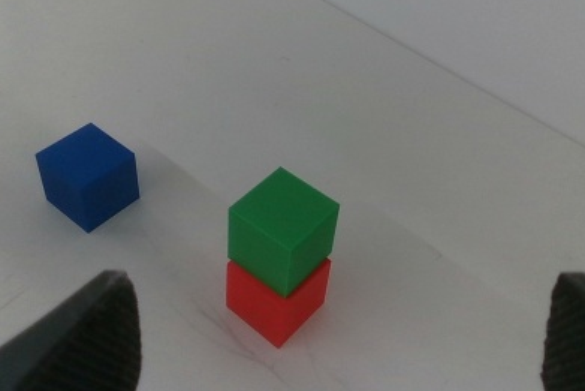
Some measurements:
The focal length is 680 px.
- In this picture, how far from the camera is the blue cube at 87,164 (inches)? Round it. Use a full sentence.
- From the viewpoint of this photo, the blue cube at 87,164 is 20 in away.
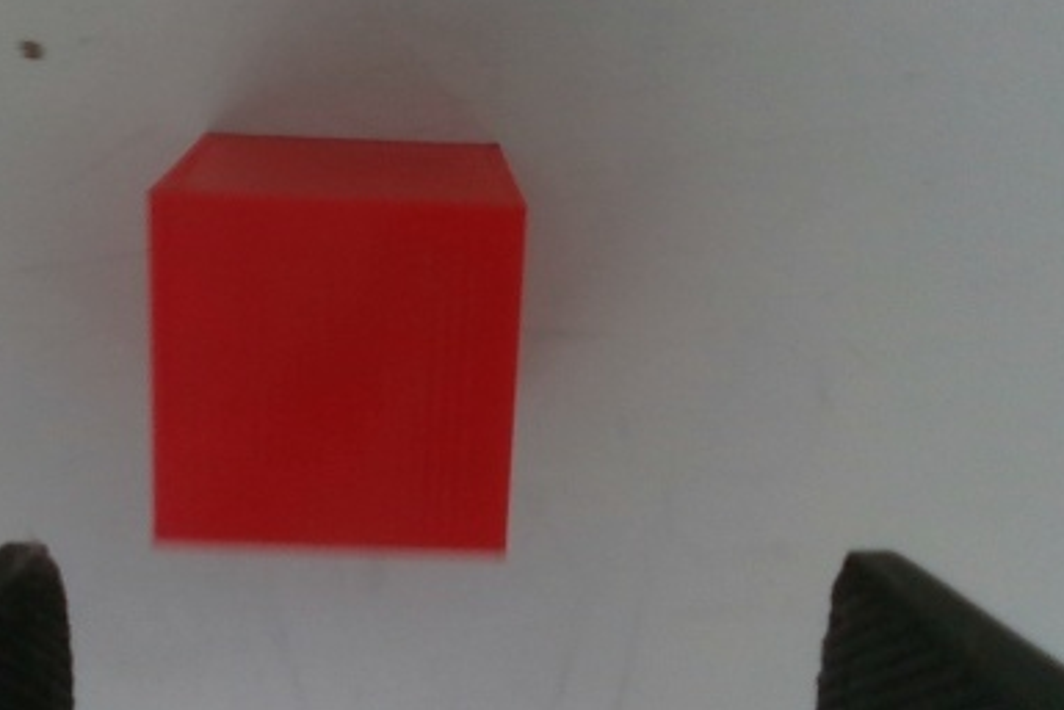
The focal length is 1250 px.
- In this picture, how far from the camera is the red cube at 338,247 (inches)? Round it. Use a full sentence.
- From the viewpoint of this photo, the red cube at 338,247 is 6 in away.
